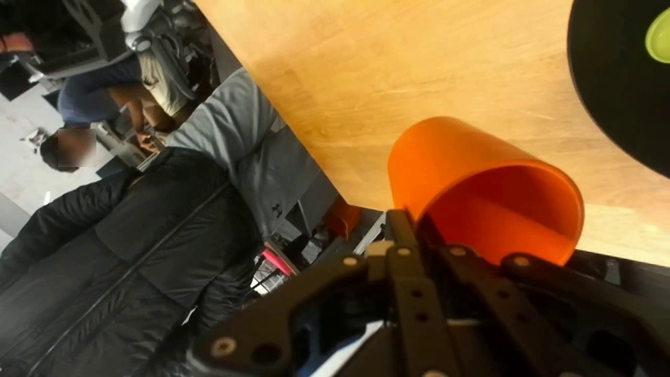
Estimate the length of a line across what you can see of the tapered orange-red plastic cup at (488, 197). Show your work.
True size: about 9.5 cm
Edge pixels: (391, 152), (578, 239)
Size in the image = sqrt((578 - 391)^2 + (239 - 152)^2) = 206 px
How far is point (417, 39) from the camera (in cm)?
34.6
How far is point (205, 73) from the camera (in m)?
2.53
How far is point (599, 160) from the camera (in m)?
0.31
